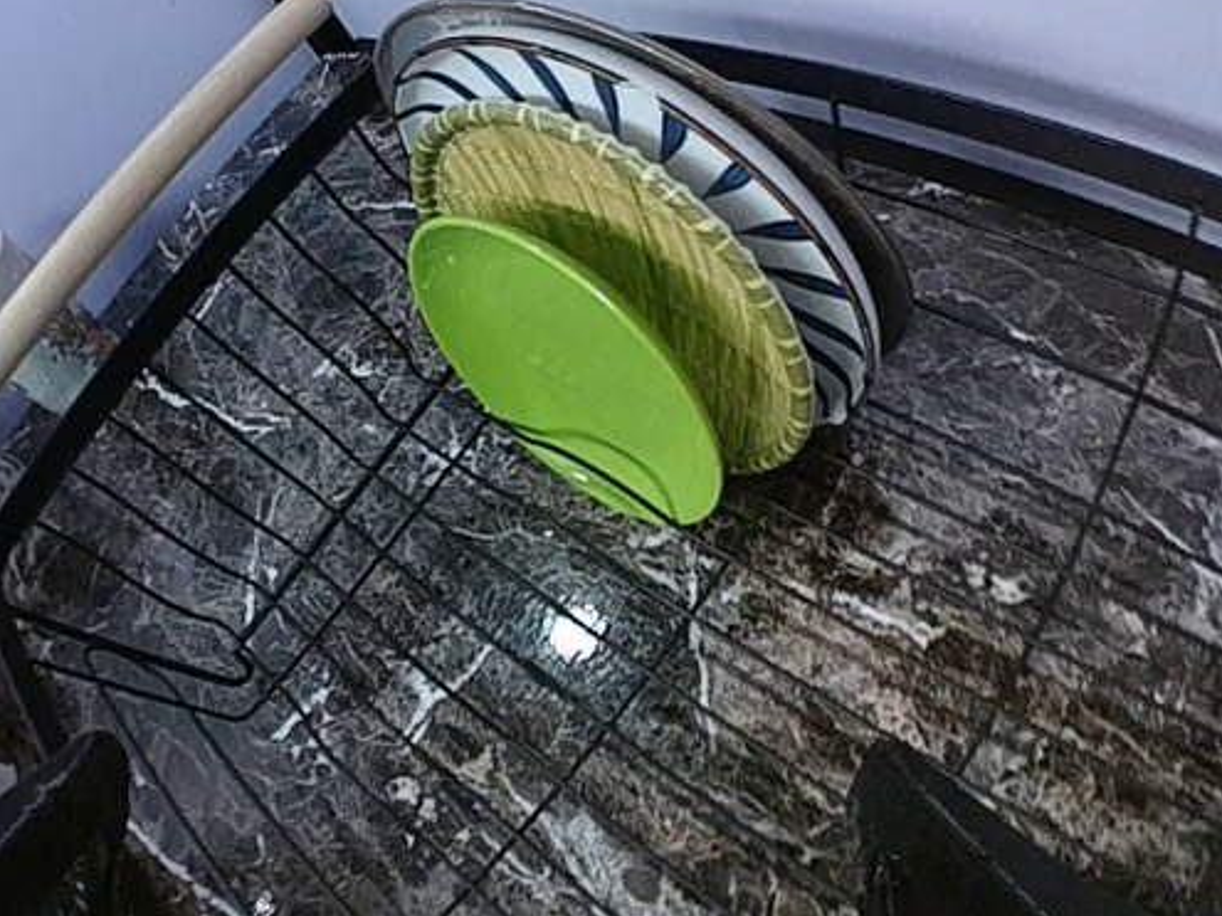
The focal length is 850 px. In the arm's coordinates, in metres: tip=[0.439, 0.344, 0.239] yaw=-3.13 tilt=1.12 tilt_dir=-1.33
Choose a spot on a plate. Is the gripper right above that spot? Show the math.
Plate: at (546, 344)
Spot straight below the gripper: (757, 850)
Gap right in the image ≈ -0.042 m
Gap up in the image ≈ 0.180 m
Image right, in the arm's axes = (cos(yaw), sin(yaw)) = (cos(-3.13), sin(-3.13)) = (-1.000, -0.012)
Image up, in the arm's axes = (-sin(yaw), cos(yaw)) = (0.012, -1.000)
Move = gap right × image right + gap up × image up = -0.042 × (-1.000, -0.012) + 0.180 × (0.012, -1.000) = (0.044, -0.179) m
Goal = tip + move = (0.439, 0.344) + (0.044, -0.179) = (0.483, 0.165) m
Distance to move = √(0.044² + (-0.179)²) = 0.184 m
Lined up (within 0.02 m)? 0.184 ≥ 0.02, so no
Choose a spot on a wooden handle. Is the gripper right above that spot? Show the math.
Wooden handle: at (107, 218)
Spot straight below the gripper: (757, 850)
Gap right in the image ≈ -0.172 m
Gap up in the image ≈ 0.205 m
Image right, in the arm's axes = (cos(yaw), sin(yaw)) = (cos(-3.13), sin(-3.13)) = (-1.000, -0.012)
Image up, in the arm's axes = (-sin(yaw), cos(yaw)) = (0.012, -1.000)
Move = gap right × image right + gap up × image up = -0.172 × (-1.000, -0.012) + 0.205 × (0.012, -1.000) = (0.174, -0.203) m
Goal = tip + move = (0.439, 0.344) + (0.174, -0.203) = (0.613, 0.141) m
Distance to move = √(0.174² + (-0.203)²) = 0.267 m
Lined up (within 0.02 m)? 0.267 ≥ 0.02, so no
